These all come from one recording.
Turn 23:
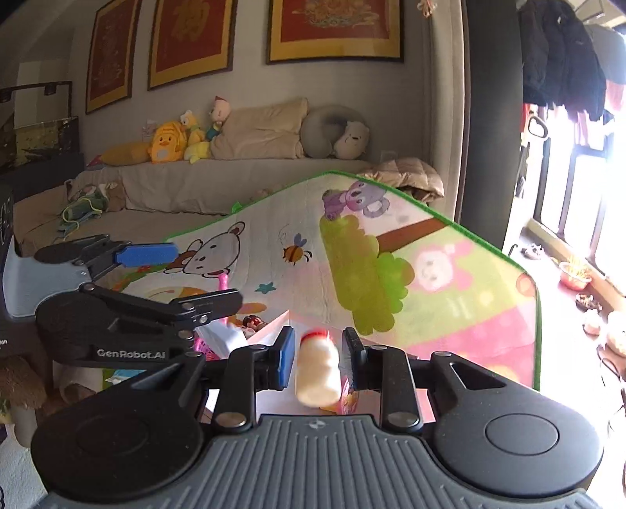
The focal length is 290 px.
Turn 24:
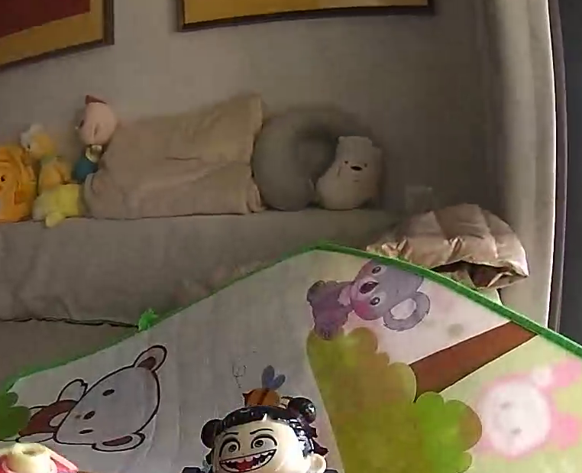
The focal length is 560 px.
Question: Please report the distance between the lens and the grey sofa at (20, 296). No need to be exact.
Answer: About 151 cm.

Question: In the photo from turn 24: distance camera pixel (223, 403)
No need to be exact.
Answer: 70 cm.

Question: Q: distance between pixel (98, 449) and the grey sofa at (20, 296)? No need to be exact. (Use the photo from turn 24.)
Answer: Around 98 cm, point to point.

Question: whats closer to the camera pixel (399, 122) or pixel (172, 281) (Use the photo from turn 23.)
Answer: Pixel (172, 281), by the look of it.

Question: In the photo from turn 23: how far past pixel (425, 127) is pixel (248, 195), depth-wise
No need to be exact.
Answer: Around 40 cm, I think.

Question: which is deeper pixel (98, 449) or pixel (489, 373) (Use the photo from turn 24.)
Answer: It's pixel (98, 449).

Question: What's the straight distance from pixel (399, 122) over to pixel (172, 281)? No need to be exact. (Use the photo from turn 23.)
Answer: Looks like 116 cm.

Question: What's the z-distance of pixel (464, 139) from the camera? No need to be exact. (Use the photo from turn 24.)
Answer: Somewhere near 137 cm.

